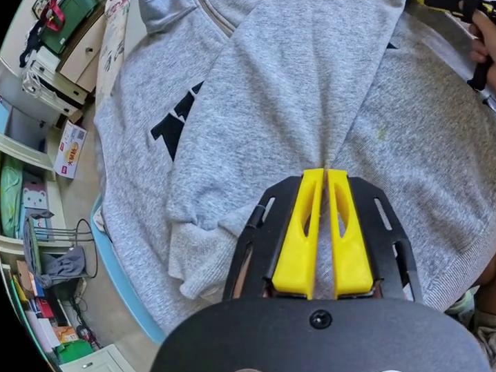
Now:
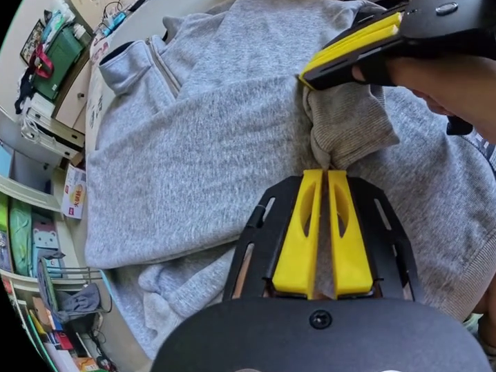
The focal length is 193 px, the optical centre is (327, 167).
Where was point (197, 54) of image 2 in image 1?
[253, 2]
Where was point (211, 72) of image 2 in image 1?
[272, 17]
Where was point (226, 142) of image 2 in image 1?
[295, 76]
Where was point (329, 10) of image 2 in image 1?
out of view
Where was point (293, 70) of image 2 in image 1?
[357, 29]
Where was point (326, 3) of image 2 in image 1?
out of view
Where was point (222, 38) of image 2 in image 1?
out of view
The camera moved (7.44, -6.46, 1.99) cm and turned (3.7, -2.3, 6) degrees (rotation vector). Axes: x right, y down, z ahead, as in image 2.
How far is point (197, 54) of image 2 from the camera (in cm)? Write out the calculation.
Same point in image 1: (253, 2)
Lens distortion: too large to triangulate
Estimated depth ≈ 25.4 cm
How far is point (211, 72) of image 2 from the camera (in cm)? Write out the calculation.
Same point in image 1: (272, 17)
Lens distortion: too large to triangulate
Estimated depth ≈ 23.6 cm
